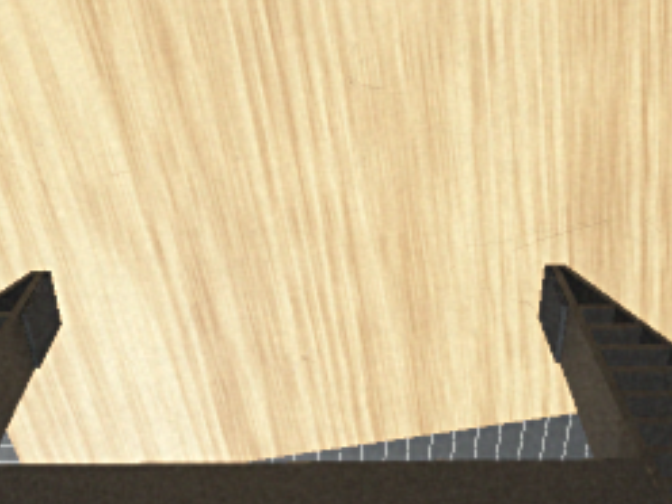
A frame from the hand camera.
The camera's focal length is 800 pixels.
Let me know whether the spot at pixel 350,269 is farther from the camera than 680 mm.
No.
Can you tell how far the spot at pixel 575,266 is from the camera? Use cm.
About 31.2 cm.
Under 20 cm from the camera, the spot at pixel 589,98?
No.
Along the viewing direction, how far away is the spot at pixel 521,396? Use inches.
About 13.5 in.
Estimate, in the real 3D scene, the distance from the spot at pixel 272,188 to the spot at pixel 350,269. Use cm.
About 4.6 cm.
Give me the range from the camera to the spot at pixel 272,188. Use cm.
About 29.1 cm.
